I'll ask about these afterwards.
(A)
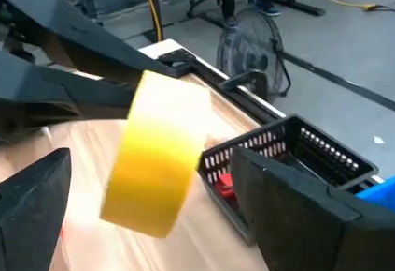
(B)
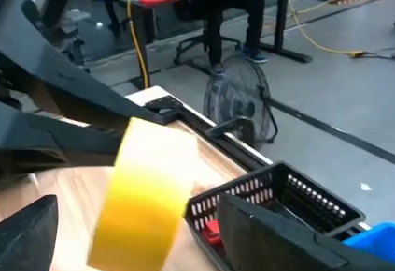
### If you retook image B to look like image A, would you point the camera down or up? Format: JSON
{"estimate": "down"}

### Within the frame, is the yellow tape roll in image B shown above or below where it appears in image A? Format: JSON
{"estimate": "below"}

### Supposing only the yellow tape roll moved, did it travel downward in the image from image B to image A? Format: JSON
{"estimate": "no"}

